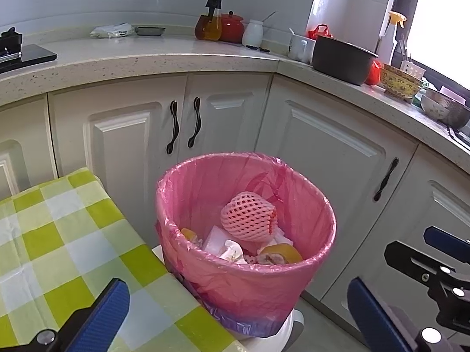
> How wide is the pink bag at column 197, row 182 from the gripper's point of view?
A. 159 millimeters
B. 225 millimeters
B
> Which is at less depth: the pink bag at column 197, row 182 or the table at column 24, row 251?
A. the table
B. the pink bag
A
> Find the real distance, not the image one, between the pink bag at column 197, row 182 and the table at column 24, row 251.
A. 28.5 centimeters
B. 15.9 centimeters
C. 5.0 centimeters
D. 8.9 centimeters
A
